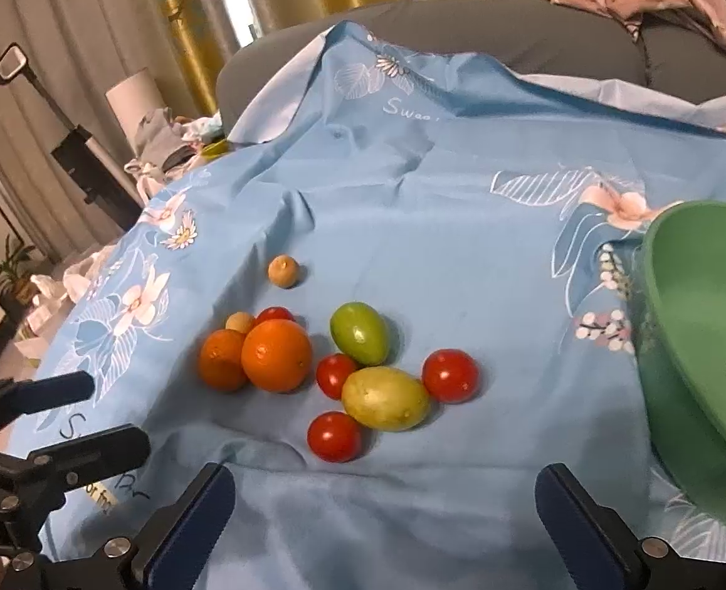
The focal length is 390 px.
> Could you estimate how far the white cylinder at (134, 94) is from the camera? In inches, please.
35.9 in
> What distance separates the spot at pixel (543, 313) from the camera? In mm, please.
232 mm
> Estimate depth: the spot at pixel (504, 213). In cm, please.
30.9 cm
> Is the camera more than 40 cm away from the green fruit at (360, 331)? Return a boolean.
False
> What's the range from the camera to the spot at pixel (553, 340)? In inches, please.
8.4 in
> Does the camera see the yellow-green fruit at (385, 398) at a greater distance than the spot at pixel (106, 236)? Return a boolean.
False
